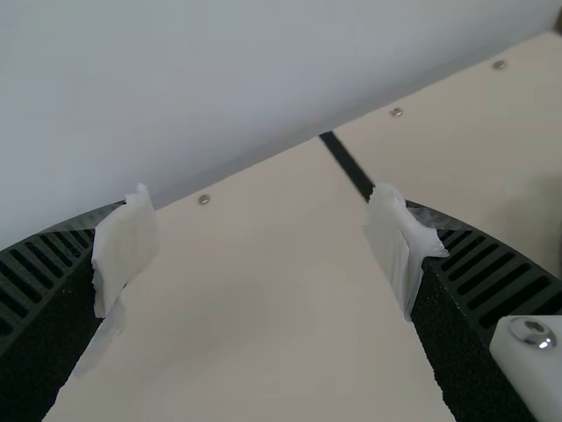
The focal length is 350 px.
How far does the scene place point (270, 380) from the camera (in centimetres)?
27.6

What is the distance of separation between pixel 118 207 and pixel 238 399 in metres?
0.229

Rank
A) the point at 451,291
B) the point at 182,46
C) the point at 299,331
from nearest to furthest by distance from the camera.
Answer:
1. the point at 451,291
2. the point at 299,331
3. the point at 182,46

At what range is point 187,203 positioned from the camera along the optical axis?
417mm

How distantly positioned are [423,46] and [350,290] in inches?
13.23

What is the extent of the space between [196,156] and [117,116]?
0.337 ft

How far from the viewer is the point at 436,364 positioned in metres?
0.080

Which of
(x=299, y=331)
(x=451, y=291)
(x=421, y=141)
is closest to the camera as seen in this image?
(x=451, y=291)

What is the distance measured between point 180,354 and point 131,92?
26.8cm

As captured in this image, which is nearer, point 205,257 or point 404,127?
point 205,257

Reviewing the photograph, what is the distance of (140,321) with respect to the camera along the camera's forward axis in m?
0.338

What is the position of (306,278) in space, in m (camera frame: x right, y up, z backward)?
(0.023, -0.062, -0.320)

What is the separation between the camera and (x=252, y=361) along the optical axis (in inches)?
11.33

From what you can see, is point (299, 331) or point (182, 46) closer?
point (299, 331)

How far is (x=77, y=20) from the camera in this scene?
303 millimetres

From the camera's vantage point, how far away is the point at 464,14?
42.6cm

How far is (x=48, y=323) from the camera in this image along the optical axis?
0.069m

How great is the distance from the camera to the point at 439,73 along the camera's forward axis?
47.3cm

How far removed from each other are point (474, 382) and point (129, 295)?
35.7 centimetres

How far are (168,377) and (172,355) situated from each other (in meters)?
0.018

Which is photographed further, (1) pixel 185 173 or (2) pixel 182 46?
(1) pixel 185 173

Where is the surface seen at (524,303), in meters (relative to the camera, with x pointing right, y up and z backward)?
(0.048, -0.018, -0.067)

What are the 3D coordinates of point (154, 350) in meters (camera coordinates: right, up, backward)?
(-0.117, -0.129, -0.316)
